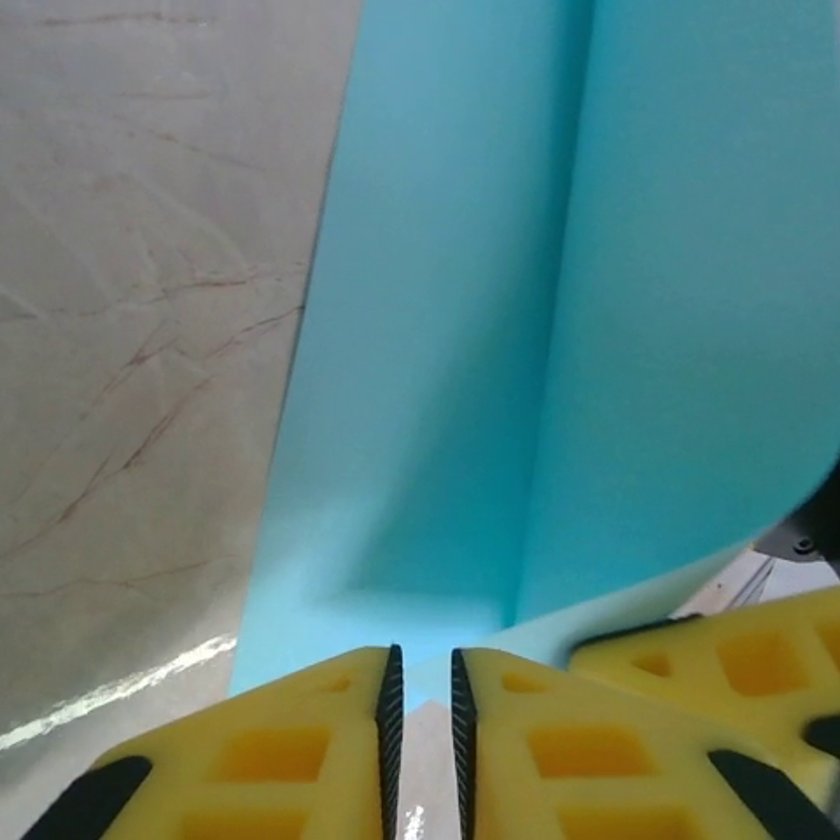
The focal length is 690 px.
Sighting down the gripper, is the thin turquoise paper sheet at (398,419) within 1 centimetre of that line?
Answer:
no
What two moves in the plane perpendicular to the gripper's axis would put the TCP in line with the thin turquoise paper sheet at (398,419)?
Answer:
The in-plane displacement from the gripper axis to the thin turquoise paper sheet at (398,419) amounts to 0.004 metres left and 0.023 metres up.
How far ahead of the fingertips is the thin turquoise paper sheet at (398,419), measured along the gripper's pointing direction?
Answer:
The thin turquoise paper sheet at (398,419) is 0.034 metres ahead.
